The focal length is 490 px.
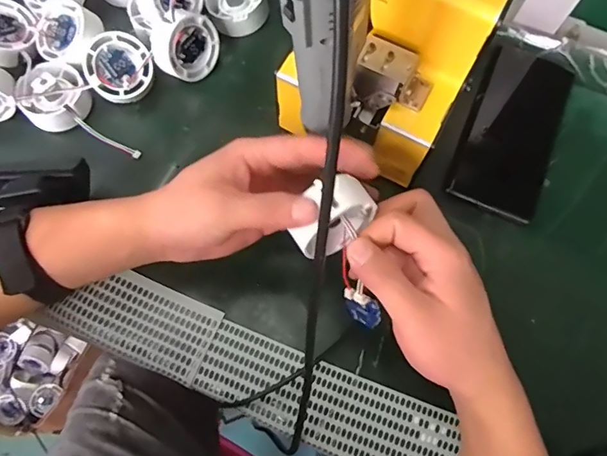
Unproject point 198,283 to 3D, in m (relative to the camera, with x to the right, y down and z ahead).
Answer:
(-0.081, 0.043, 0.377)

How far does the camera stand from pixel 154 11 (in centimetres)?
40.1

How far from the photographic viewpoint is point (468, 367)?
0.275m

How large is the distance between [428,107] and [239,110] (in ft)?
0.543

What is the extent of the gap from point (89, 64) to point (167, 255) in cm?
18.9

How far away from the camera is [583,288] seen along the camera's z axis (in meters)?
0.392

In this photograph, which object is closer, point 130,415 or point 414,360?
point 414,360

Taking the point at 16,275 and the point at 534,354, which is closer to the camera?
the point at 16,275

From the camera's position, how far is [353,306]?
0.317 metres

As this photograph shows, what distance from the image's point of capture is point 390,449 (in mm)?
340

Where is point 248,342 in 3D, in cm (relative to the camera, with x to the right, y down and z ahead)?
(-4.1, 8.5, 36.4)

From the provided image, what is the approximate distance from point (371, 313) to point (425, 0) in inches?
7.69

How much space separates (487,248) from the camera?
0.394 meters

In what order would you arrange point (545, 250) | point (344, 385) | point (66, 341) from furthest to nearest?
point (66, 341)
point (545, 250)
point (344, 385)

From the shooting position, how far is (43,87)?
398 millimetres

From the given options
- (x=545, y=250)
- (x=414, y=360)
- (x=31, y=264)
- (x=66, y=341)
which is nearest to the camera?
(x=414, y=360)

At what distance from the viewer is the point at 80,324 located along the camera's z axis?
36.2 cm

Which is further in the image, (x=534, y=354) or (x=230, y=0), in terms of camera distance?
(x=230, y=0)

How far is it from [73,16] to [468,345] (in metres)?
0.403

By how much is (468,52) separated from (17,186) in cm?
32.2

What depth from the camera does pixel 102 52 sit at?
0.404 m

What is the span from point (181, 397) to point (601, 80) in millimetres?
583

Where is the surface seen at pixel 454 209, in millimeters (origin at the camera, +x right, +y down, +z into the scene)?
(125, -15, 403)
